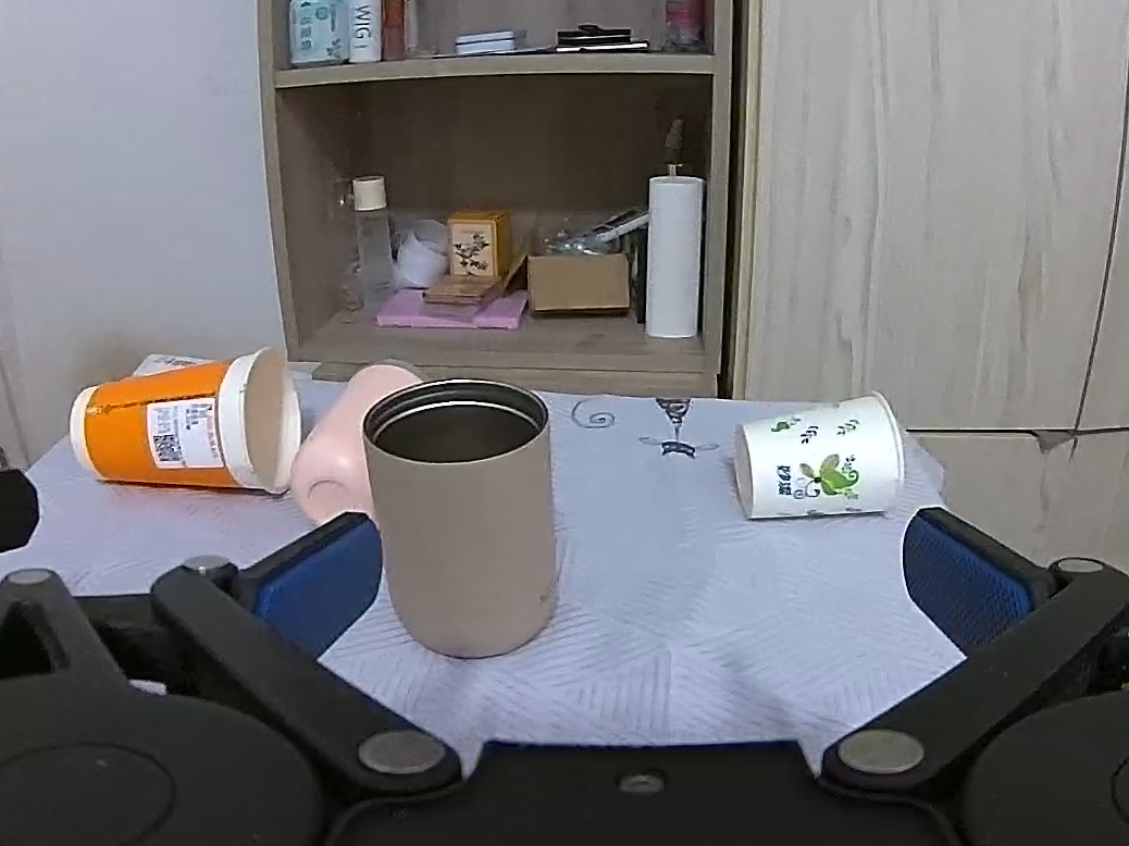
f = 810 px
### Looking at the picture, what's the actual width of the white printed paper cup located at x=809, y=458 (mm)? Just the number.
59

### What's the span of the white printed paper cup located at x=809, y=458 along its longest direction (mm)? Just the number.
91

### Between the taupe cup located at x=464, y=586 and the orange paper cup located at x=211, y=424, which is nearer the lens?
taupe cup

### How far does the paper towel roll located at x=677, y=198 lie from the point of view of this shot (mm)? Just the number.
871

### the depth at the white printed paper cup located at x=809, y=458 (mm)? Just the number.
416

